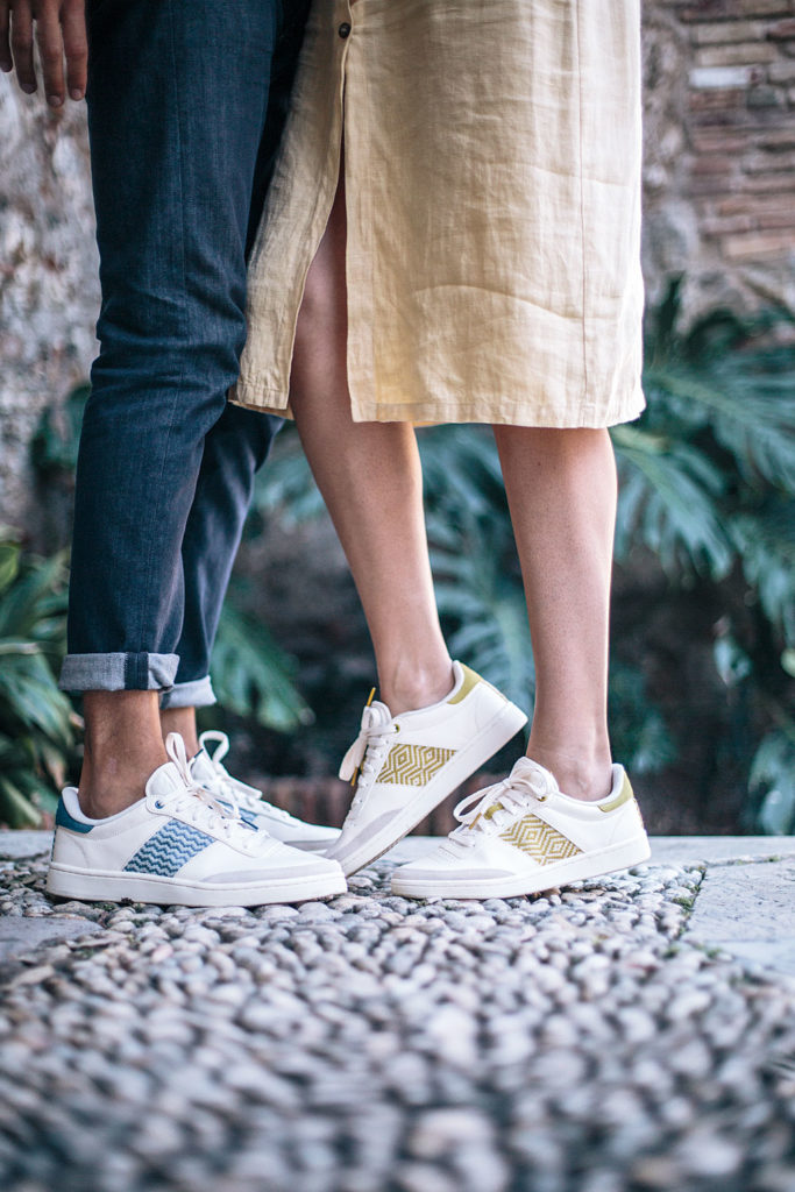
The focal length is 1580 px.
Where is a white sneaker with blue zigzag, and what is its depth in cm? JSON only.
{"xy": [180, 850], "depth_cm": 155.6}
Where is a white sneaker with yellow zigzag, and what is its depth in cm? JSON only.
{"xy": [529, 841], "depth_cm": 158.3}
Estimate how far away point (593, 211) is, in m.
1.588
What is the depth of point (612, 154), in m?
1.599
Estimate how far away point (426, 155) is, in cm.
159.8
